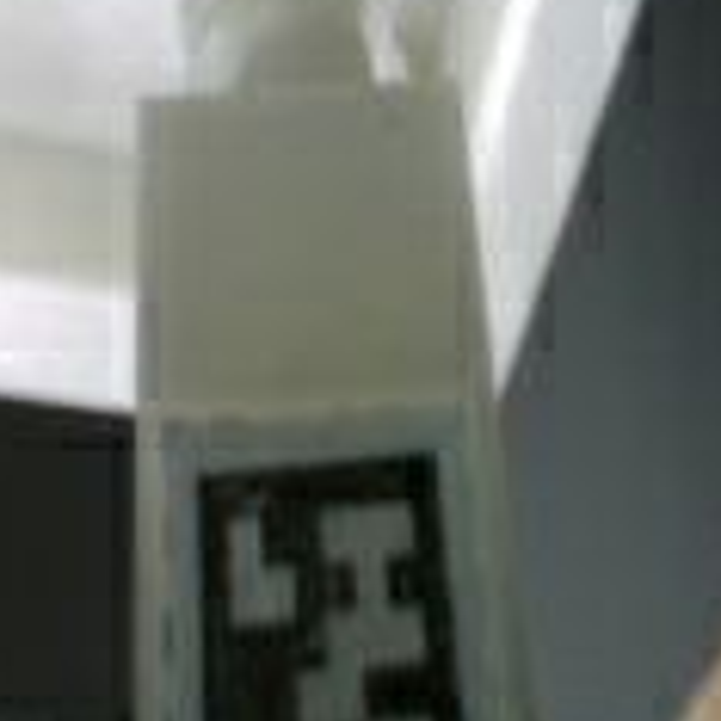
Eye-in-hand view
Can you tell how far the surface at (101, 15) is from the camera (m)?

0.223

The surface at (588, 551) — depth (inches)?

14.1

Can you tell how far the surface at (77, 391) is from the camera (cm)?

24.2

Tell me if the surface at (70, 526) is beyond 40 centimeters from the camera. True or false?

false

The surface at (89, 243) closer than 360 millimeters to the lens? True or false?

true

